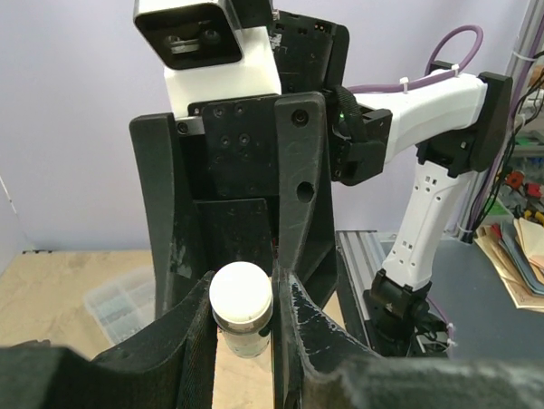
* **the spot at <52, 203> or the spot at <196, 330> in front:** the spot at <196, 330>
* **the spot at <307, 330> observed depth:** 8.6 centimetres
* **the spot at <49, 100> depth (from camera):** 74.0 centimetres
* **estimated depth of the spot at <72, 197>:** 86.1 centimetres
* **the spot at <469, 172> camera distance:** 50.0 centimetres
